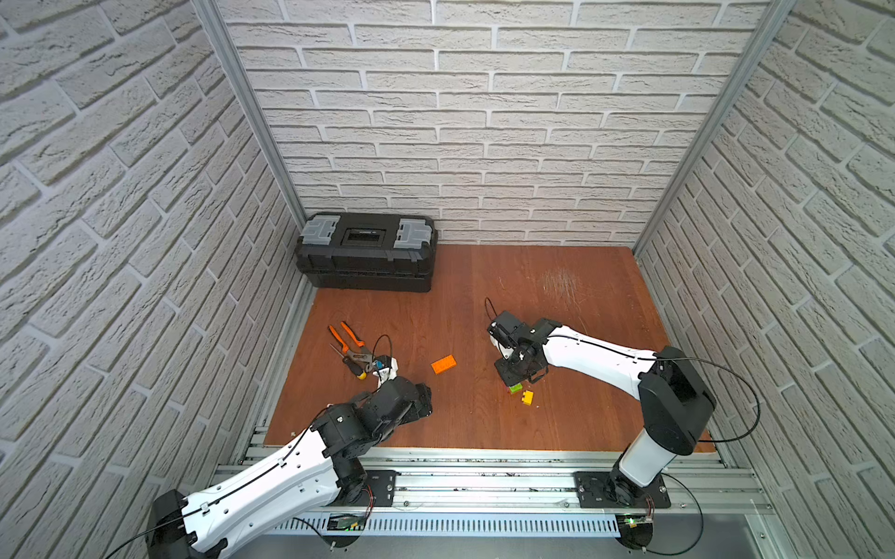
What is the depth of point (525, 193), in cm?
109.0
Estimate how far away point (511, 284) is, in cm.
114.0
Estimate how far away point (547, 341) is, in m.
0.61
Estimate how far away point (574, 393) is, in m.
0.91
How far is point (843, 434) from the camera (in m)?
0.59
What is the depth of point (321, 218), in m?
1.07
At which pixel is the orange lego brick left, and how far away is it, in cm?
(448, 362), 94.7 cm
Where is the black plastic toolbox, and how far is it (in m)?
(369, 251), 0.984 m
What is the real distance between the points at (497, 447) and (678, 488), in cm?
41.7
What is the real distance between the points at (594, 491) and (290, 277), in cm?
104.0
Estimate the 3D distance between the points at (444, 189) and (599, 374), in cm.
75.0
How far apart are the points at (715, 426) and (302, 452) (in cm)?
99.8
